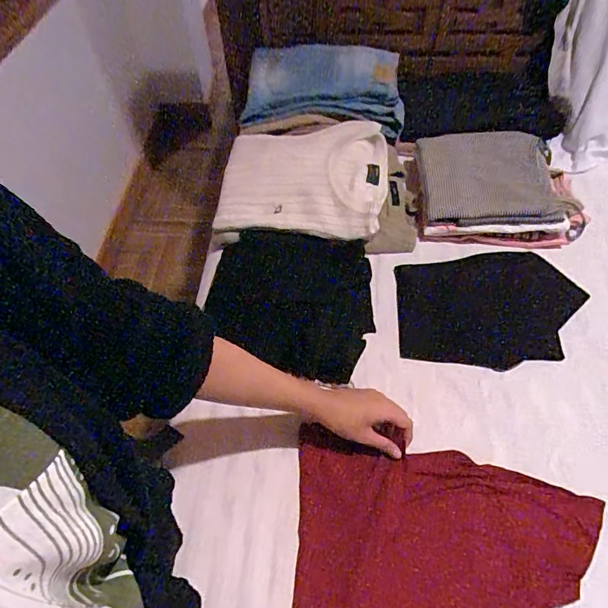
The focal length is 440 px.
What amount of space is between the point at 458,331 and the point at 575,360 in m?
0.156

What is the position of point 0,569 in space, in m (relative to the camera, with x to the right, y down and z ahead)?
(-0.123, 0.107, 0.178)

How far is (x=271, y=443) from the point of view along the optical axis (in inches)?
22.21

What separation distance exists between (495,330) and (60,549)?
60.7 cm

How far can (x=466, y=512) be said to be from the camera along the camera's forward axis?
0.499 meters

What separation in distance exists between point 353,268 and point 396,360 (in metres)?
0.167

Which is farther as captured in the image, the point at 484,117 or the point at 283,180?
the point at 484,117

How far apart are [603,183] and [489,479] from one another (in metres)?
0.580

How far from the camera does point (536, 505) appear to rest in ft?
1.630

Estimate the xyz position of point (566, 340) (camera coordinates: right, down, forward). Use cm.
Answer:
(36.8, 5.1, 61.5)

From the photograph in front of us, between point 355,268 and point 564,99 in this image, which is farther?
point 564,99

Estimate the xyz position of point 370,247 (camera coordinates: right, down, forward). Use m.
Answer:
(0.110, -0.093, 0.729)

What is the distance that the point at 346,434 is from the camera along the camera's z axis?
0.513m

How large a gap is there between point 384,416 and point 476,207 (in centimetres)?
58.5

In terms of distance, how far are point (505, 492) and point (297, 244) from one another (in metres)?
0.454

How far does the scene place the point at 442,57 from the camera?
94.8cm

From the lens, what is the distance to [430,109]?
3.579 feet

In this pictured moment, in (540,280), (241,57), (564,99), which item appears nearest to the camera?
(540,280)

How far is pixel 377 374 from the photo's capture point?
2.007ft

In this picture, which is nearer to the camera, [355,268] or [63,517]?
[63,517]

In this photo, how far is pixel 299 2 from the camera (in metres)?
0.863

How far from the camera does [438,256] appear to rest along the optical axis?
0.712 meters

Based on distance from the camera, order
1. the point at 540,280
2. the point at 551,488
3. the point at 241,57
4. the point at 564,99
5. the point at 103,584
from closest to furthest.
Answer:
the point at 103,584 < the point at 551,488 < the point at 540,280 < the point at 564,99 < the point at 241,57
